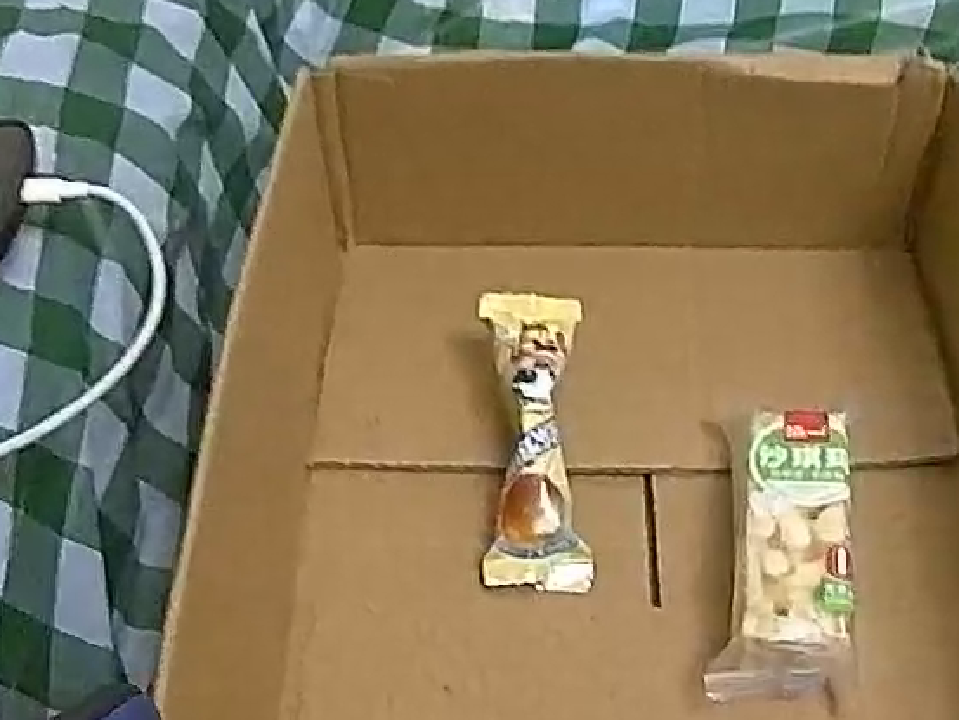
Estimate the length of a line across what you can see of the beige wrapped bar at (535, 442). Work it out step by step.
Physical size ≈ 11.4 cm
Endpoints: (535, 295), (537, 590)
Apparent size = √((537 − 535)² + (590 − 295)²) = 295 px
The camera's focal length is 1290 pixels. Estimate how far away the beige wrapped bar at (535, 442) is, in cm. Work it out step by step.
Depth = focal length × physical size ÷ apparent size = 1290 × 11.4 ÷ 295 = 49.9 cm
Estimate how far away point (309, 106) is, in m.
0.505
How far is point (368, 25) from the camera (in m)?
0.707
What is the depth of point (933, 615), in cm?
44.6
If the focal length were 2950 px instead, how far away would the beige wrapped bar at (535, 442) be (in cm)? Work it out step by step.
Depth = focal length × physical size ÷ apparent size = 2950 × 11.4 ÷ 295 = 114.0 cm
